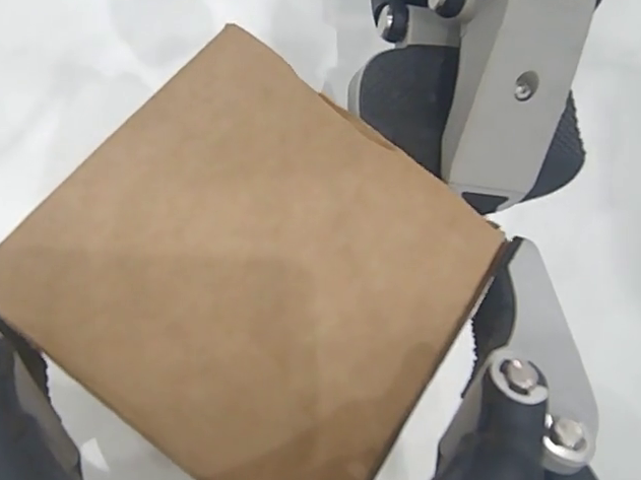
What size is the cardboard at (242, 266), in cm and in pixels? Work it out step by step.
Real span ≈ 8.2 cm
Endpoints: (100, 147), (411, 408)
Apparent span = √((411 − 100)² + (408 − 147)²) = 406 px
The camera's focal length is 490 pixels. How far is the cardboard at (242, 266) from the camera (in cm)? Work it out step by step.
Depth = focal length × real span / apparent span = 490 × 8.2 / 406 = 9.9 cm
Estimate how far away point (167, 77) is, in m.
0.198
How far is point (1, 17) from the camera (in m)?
0.192
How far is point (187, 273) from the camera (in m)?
0.095
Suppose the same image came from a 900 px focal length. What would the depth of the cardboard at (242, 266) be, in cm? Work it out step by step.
Depth = focal length × real span / apparent span = 900 × 8.2 / 406 = 18.2 cm
